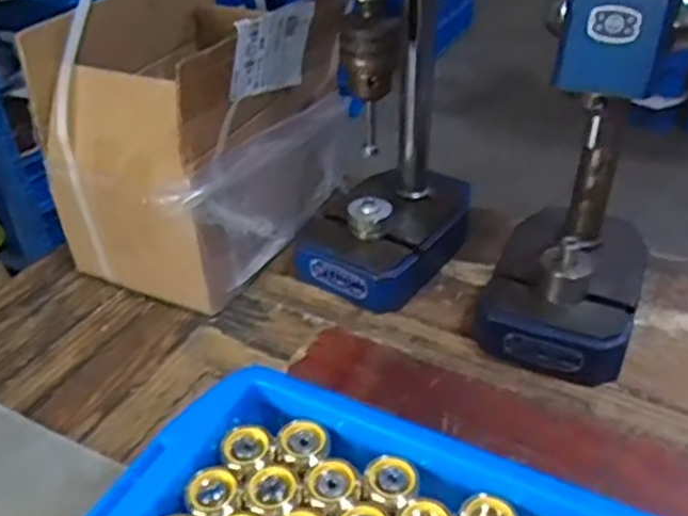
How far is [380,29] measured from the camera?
1.820 ft

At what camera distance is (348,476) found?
1.275 feet

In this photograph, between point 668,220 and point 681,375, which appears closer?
point 681,375

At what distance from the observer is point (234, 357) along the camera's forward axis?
61.6 centimetres

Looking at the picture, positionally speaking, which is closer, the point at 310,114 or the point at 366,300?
the point at 366,300

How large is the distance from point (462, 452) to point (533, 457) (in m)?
0.144

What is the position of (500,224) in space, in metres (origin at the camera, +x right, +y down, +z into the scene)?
(0.169, -0.036, 0.760)

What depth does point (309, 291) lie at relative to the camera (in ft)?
2.267

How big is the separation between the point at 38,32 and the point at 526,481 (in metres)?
0.509

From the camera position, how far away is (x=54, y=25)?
0.595 meters

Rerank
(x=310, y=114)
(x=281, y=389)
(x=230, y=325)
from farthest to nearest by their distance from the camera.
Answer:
1. (x=310, y=114)
2. (x=230, y=325)
3. (x=281, y=389)

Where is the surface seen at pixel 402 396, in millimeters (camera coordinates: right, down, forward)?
(46, 109, 556)

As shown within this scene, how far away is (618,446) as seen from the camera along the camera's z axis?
509 millimetres

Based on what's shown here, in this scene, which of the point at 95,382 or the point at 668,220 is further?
the point at 668,220

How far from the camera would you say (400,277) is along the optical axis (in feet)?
2.148

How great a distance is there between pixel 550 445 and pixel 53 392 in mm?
398

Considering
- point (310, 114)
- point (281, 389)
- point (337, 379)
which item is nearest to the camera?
point (281, 389)

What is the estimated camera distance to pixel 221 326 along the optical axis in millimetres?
646

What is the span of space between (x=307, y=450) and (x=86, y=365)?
0.285 m

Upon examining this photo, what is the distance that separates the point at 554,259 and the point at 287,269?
26.6cm

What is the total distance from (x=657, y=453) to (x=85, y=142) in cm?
52.1

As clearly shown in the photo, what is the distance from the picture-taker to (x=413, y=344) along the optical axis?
0.631 metres

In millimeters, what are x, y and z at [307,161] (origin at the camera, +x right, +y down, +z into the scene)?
(-39, -103, 751)
